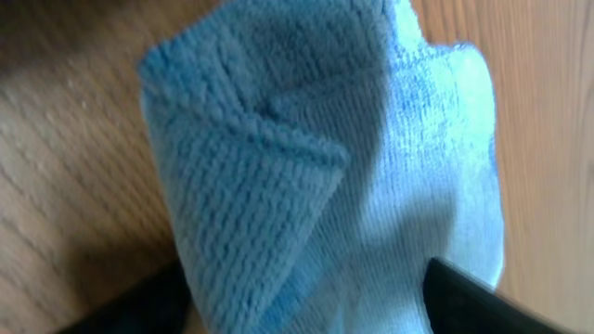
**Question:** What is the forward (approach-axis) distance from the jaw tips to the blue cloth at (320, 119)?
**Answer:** 12 millimetres

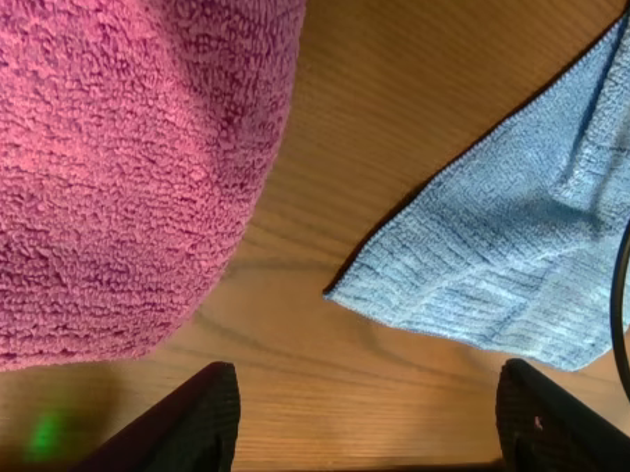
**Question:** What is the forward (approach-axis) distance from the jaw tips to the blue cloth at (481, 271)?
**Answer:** 176 millimetres

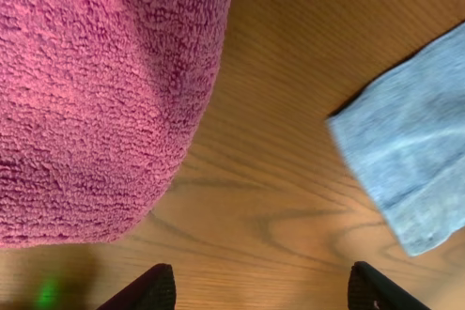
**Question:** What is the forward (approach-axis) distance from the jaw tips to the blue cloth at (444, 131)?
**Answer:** 201 millimetres

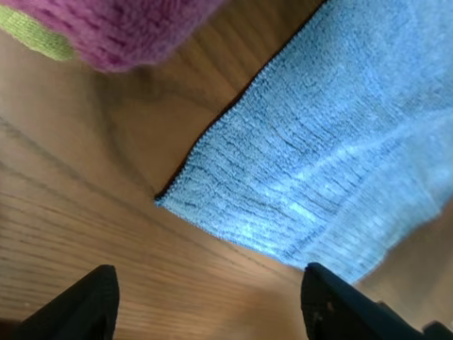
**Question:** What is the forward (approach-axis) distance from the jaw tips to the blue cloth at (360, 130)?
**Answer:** 137 millimetres

